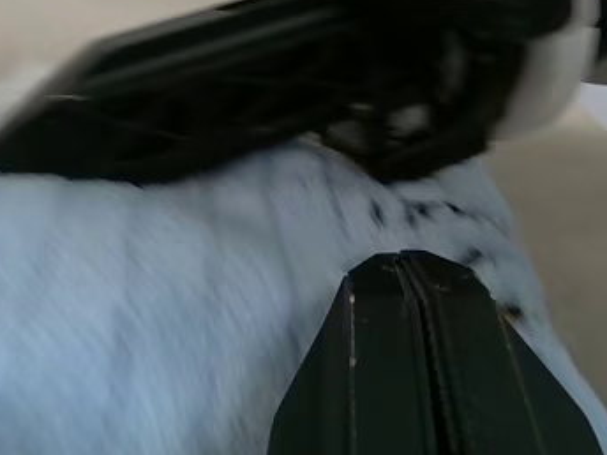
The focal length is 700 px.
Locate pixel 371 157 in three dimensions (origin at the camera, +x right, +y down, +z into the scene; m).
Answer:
(0.013, -0.014, 0.135)

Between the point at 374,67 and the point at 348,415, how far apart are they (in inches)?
3.27

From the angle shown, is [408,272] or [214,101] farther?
[214,101]

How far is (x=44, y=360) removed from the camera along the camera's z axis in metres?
0.08

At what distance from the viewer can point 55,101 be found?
0.10 metres

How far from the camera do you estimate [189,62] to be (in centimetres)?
11.4

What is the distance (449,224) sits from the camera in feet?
0.41

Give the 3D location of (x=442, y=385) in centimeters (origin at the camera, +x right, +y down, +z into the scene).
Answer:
(1.3, 1.5, 6.5)

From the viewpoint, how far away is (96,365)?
0.256ft

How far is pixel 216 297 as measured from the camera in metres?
0.09

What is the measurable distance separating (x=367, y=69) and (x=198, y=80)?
34 millimetres

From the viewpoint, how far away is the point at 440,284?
3.20 inches

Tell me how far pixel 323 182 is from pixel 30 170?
0.163ft

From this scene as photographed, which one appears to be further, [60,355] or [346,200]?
[346,200]

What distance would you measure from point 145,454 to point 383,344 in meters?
0.03

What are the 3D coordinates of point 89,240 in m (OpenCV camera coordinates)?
(-0.030, 0.002, 0.097)

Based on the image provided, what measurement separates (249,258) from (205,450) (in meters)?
0.03

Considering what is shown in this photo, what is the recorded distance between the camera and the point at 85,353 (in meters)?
0.08

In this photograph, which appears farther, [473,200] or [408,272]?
[473,200]

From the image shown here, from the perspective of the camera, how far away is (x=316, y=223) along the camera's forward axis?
117mm
